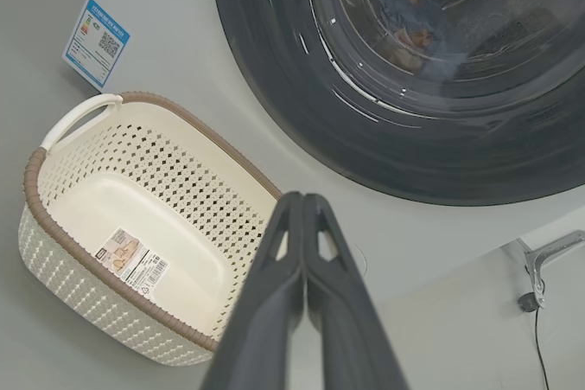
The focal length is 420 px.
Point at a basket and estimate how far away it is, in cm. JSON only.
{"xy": [86, 173], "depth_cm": 51.0}
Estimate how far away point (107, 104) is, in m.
0.423
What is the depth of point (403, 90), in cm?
47.0
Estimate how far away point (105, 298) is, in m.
0.371
